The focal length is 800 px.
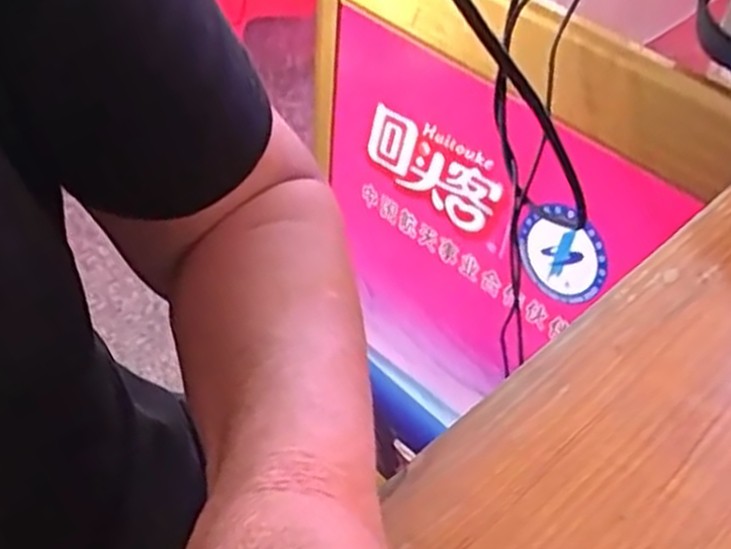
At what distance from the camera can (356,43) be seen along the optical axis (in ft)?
2.651

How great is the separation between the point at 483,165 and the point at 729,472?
0.486 meters

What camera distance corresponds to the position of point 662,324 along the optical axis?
1.141 feet

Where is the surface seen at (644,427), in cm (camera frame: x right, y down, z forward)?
(10.5, 5.9, 29.4)

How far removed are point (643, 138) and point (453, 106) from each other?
19.9 cm

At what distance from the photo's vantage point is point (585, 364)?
0.321m

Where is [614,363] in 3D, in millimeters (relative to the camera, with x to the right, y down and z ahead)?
(101, 38, 322)

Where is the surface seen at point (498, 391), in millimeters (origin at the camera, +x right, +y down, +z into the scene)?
(51, 46, 302)

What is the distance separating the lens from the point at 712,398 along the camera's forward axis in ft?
1.003

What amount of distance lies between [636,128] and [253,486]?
0.511 meters

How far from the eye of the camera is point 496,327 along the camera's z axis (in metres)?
0.789

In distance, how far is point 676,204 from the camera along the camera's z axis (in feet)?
2.015

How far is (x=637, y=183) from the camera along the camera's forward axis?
63.2cm

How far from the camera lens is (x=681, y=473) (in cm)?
27.9

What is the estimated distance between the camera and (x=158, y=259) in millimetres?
324

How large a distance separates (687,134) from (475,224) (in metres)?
0.236
